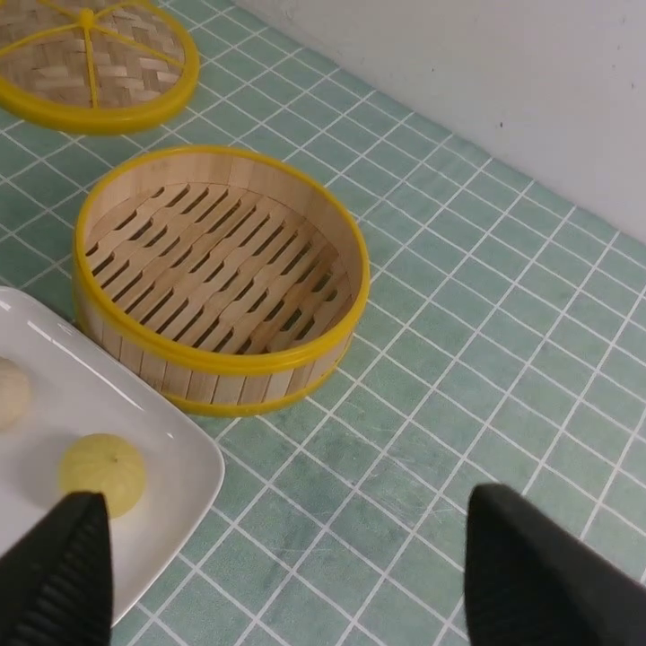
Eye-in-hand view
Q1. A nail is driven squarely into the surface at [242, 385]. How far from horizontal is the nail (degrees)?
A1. 0 deg.

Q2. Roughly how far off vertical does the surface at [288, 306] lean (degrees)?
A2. 88 deg.

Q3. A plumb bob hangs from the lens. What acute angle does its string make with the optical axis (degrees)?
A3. 43 deg.

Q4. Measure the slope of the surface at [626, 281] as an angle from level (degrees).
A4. 0 deg.

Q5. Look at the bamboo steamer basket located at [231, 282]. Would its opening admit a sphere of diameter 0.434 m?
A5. No.

